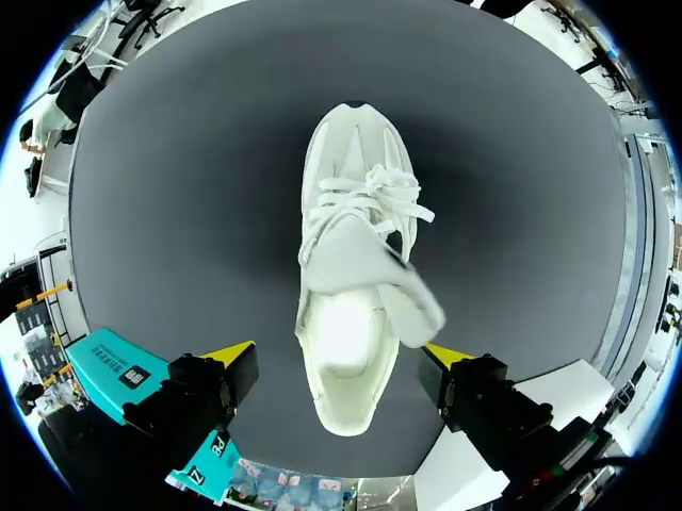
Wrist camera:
depth reading for point (252,331): 264mm
spatial distance point (266,269) to point (455,163): 242mm
point (266,434) depth from viewpoint: 313mm
measured depth of point (347,100): 200mm
camera depth of point (455,163): 205mm
point (455,277) depth value: 230mm
camera range to point (266,269): 246mm
